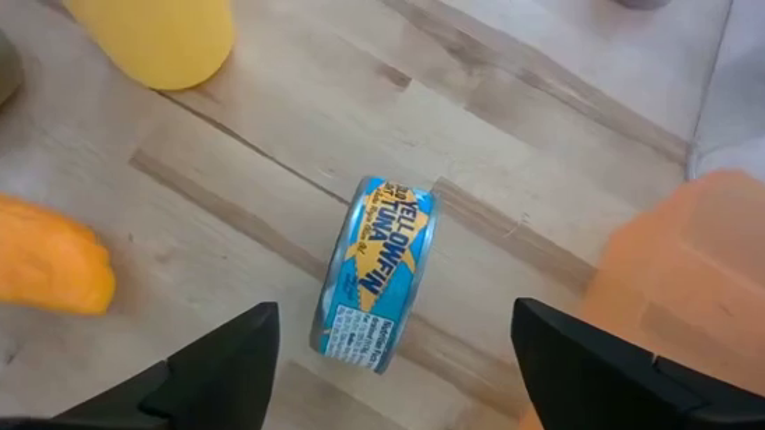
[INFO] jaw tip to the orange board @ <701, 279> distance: 24.0 cm.
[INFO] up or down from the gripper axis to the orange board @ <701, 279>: Down.
